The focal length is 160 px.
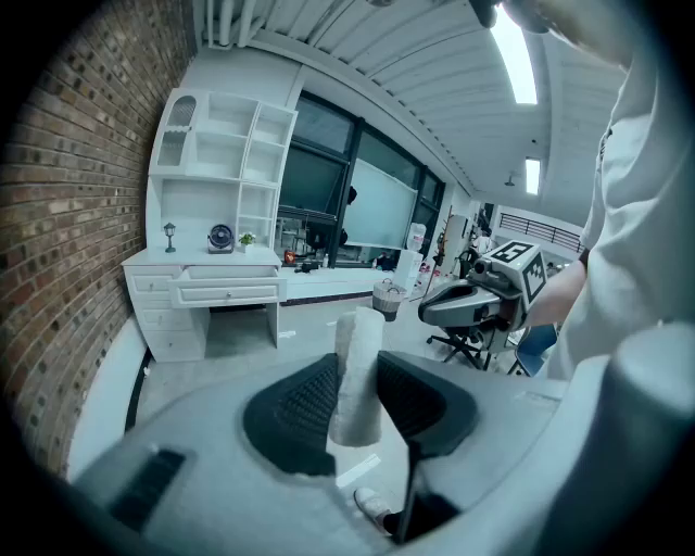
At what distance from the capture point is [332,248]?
7.287 ft

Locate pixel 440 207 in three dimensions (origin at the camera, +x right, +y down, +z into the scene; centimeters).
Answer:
(204.7, -153.9, 334.1)

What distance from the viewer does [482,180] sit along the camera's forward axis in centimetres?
277.2

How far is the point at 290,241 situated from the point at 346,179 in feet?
3.557

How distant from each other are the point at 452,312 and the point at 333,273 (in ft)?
6.742

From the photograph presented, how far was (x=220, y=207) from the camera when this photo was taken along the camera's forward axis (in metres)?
1.111

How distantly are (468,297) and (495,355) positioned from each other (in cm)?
226.0

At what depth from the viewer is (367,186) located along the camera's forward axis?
2.249 m

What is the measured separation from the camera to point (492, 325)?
7.09 inches

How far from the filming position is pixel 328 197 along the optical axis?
202.5 cm

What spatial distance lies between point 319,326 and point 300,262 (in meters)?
0.913

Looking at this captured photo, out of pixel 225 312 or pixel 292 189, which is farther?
pixel 292 189

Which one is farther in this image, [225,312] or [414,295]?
[414,295]

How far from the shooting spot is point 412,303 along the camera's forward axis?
2623mm

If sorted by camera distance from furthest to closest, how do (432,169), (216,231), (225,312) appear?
1. (432,169)
2. (225,312)
3. (216,231)

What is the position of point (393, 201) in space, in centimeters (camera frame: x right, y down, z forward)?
(73.1, -126.6, 263.5)

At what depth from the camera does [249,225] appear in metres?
1.326

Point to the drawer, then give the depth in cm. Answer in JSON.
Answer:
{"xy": [226, 288], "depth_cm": 67.2}
